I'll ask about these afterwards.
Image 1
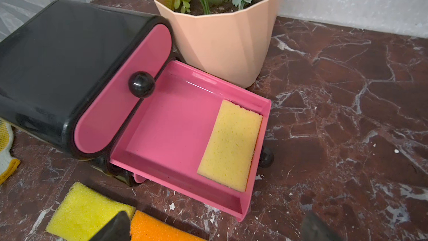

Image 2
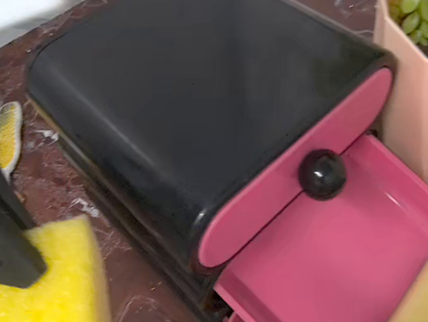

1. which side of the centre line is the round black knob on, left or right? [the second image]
right
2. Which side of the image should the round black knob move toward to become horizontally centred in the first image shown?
right
